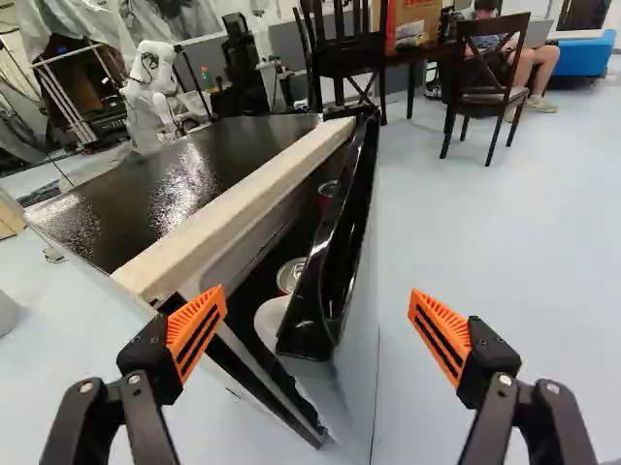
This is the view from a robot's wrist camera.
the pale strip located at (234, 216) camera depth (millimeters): 237
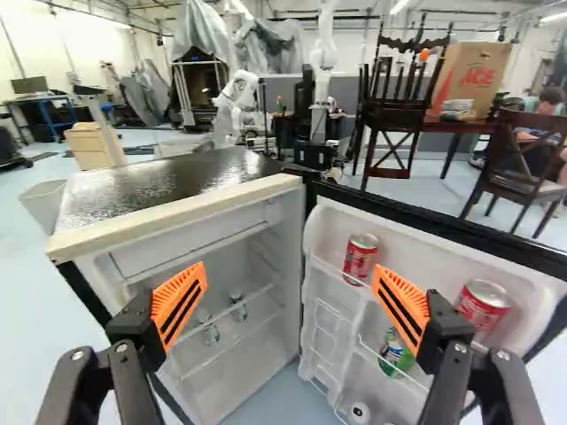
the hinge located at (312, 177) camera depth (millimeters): 481
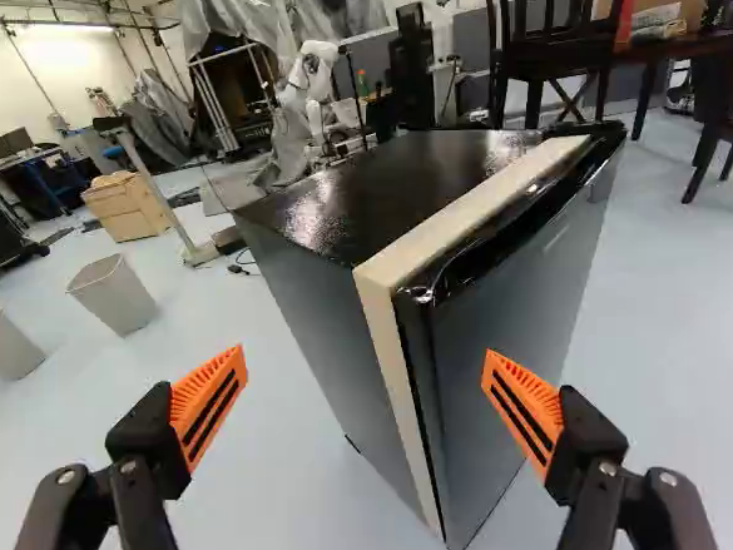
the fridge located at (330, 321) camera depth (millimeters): 417
